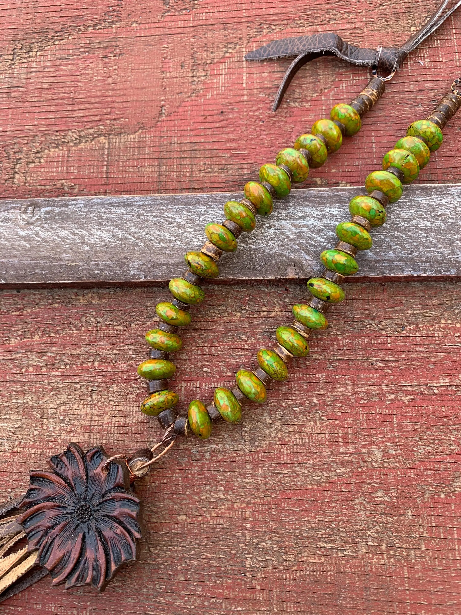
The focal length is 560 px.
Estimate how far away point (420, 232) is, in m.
0.223
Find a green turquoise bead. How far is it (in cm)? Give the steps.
Location: (156, 369)
Endpoints: (138, 369), (175, 368)
Size in the image = √((175 - 138)² + (369 - 368)²) = 37 px
Actual size ≈ 1.6 cm
Depth = focal length × actual size / size in the image = 560 × 1.6 / 37 = 24.2 cm
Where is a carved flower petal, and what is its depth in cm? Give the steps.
Location: (90, 563)
Endpoints: (84, 584), (96, 532)
Size in the image = √((96 - 84)² + (584 - 532)²) = 53 px
Actual size ≈ 2.0 cm
Depth = focal length × actual size / size in the image = 560 × 2.0 / 53 = 21.1 cm
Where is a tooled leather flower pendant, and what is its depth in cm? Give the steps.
Location: (81, 517)
Endpoints: (75, 445), (87, 582)
Size in the image = √((87 - 75)² + (582 - 445)²) = 138 px
Actual size ≈ 5.4 cm
Depth = focal length × actual size / size in the image = 560 × 5.4 / 138 = 21.9 cm
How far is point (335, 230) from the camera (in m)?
0.228
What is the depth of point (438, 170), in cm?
24.2
